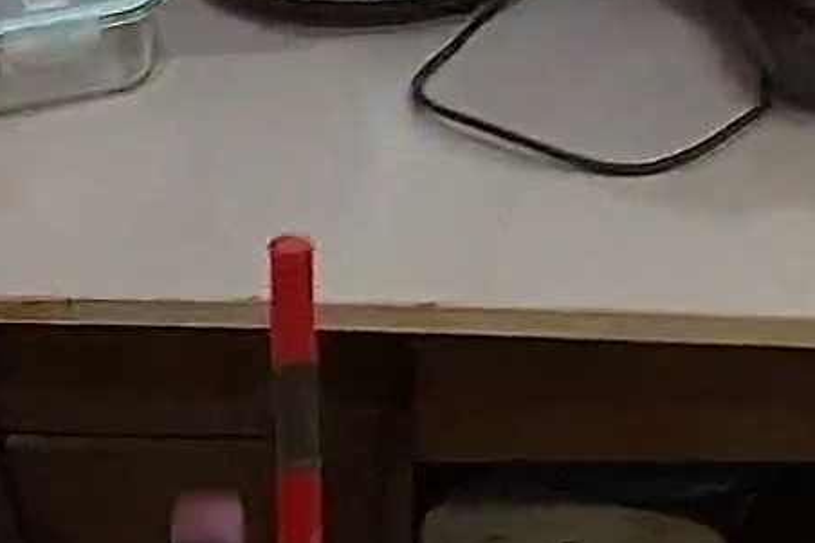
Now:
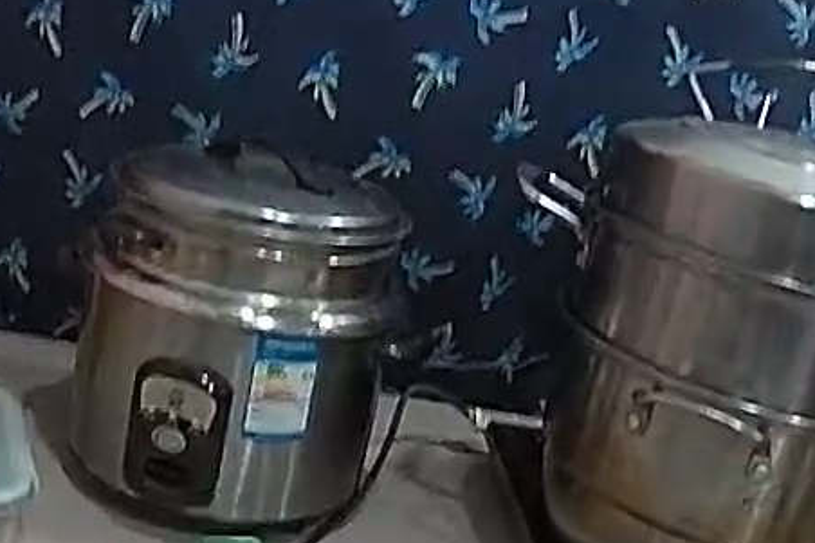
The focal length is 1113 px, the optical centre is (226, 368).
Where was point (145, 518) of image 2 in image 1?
[296, 19]
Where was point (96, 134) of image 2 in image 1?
out of view
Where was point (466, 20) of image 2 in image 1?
out of view
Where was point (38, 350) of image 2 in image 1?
out of view
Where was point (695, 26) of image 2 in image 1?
out of view
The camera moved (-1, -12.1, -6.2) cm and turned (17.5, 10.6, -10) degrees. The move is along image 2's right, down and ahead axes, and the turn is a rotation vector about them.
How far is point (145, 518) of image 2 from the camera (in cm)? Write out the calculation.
In image 1: (296, 19)
Lens distortion: too large to triangulate
Depth ≈ 85.7 cm
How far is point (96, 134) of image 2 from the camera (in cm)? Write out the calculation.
In image 1: out of view, so can't triangulate
Depth ≈ 104.1 cm
